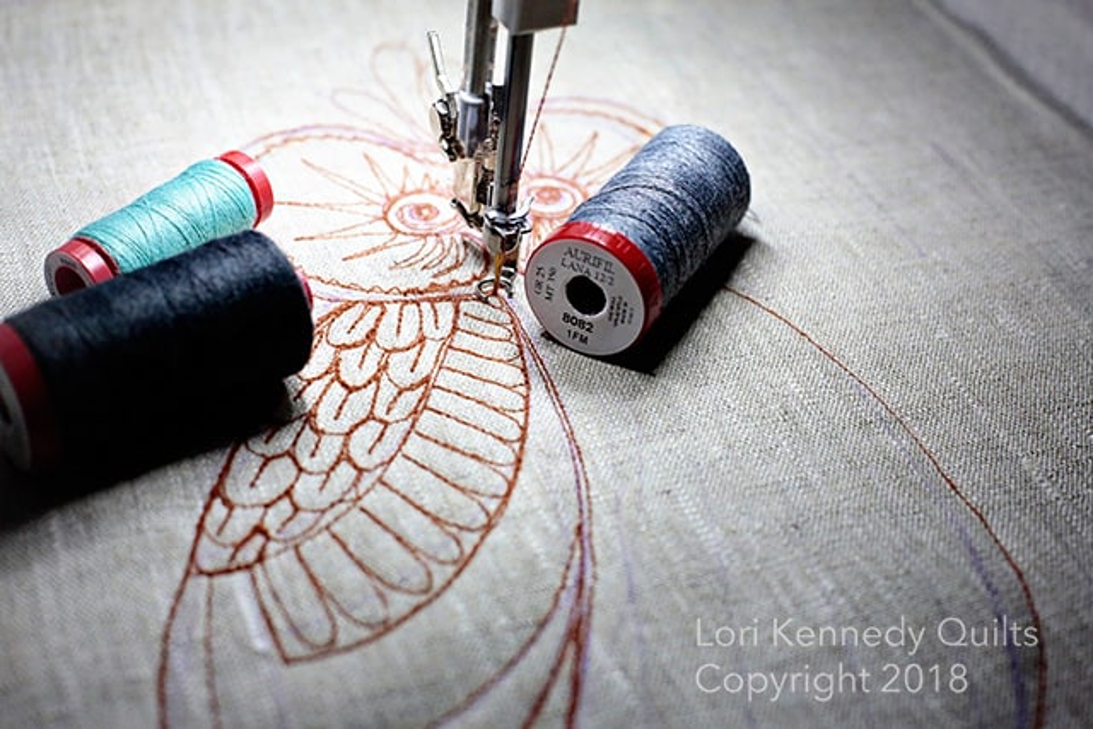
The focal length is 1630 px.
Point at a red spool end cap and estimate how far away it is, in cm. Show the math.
Location: (622, 256)
Edges: (572, 221), (661, 299)
Size in pixels = √((661 - 572)² + (299 - 221)²) = 118 px
Actual size ≈ 2.1 cm
Depth = focal length × actual size / size in pixels = 1630 × 2.1 / 118 = 29.0 cm
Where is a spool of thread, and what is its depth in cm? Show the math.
Location: (637, 241)
Edges: (550, 333), (730, 144)
Size in pixels = √((730 - 550)² + (333 - 144)²) = 261 px
Actual size ≈ 4.7 cm
Depth = focal length × actual size / size in pixels = 1630 × 4.7 / 261 = 29.4 cm
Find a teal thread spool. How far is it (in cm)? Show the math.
Location: (164, 222)
Edges: (46, 277), (265, 176)
Size in pixels = √((265 - 46)² + (277 - 176)²) = 241 px
Actual size ≈ 4.4 cm
Depth = focal length × actual size / size in pixels = 1630 × 4.4 / 241 = 29.8 cm
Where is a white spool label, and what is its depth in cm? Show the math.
Location: (584, 296)
Edges: (535, 251), (636, 340)
Size in pixels = √((636 - 535)² + (340 - 251)²) = 135 px
Actual size ≈ 2.4 cm
Depth = focal length × actual size / size in pixels = 1630 × 2.4 / 135 = 29.0 cm
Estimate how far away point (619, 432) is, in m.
0.284
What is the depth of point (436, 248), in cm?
32.1
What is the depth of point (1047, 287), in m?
0.328
